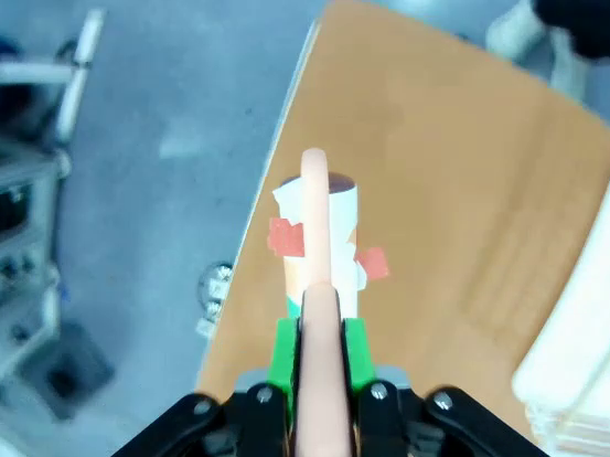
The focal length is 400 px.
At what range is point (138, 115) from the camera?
1368mm

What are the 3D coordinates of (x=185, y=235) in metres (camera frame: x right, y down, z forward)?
(-0.449, 0.026, 1.463)

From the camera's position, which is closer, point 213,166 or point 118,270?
point 213,166

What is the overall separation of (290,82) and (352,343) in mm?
1250

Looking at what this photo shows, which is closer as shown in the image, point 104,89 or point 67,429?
point 104,89

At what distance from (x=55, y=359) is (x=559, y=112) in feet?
7.119

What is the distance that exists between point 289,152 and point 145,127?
1.164 metres

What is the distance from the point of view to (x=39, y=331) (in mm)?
1617

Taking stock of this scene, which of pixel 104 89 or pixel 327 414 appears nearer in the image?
pixel 327 414

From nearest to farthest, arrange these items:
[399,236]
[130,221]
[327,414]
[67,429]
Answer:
1. [327,414]
2. [399,236]
3. [130,221]
4. [67,429]

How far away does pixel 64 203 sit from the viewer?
4.944ft

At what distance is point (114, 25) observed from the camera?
1286 mm

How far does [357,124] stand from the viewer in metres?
0.397

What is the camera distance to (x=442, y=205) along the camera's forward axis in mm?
407

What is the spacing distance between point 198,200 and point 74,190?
58.4 cm

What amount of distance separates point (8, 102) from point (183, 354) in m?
1.376

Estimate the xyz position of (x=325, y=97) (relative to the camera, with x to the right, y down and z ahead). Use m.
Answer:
(0.021, -0.134, 0.394)

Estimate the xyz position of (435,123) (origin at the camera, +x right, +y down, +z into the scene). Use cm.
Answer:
(13.3, -10.9, 38.6)

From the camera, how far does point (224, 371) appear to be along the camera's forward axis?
49.7cm

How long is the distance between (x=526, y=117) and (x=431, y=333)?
0.885 ft

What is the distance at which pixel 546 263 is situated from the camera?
1.333 ft

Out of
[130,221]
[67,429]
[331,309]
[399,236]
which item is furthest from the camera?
[67,429]

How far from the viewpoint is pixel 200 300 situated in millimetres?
1528
